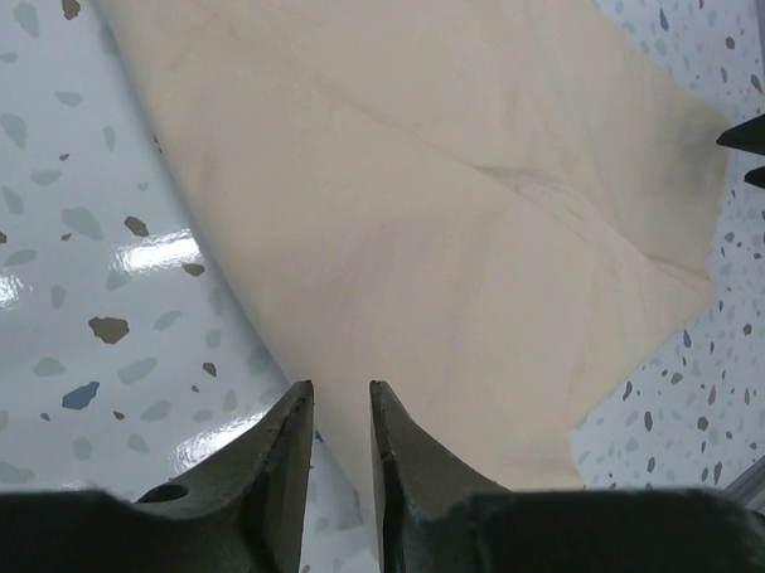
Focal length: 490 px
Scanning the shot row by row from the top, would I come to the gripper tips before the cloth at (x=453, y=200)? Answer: No.
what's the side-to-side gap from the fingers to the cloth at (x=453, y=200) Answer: It's 0.064 m right.
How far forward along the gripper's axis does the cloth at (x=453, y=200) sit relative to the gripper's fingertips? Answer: Around 0.184 m forward.
